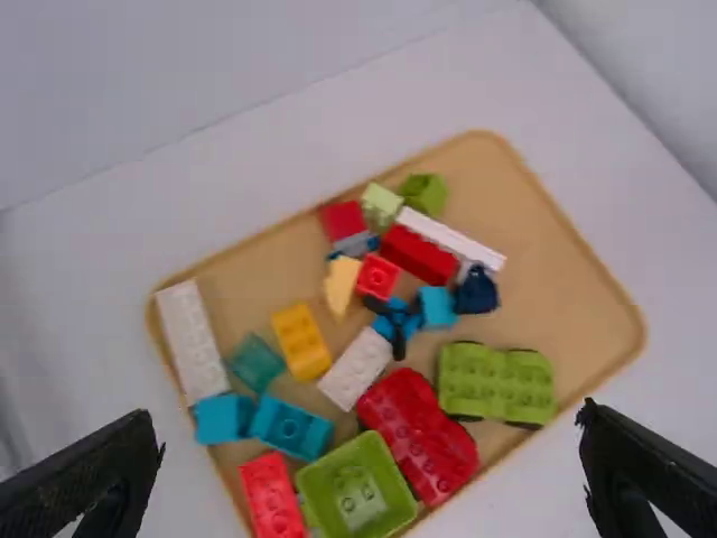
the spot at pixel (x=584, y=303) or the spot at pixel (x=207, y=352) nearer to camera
The spot at pixel (x=207, y=352)
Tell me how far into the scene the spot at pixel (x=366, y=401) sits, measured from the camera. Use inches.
13.2 in
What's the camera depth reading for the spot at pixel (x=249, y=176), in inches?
16.5 in
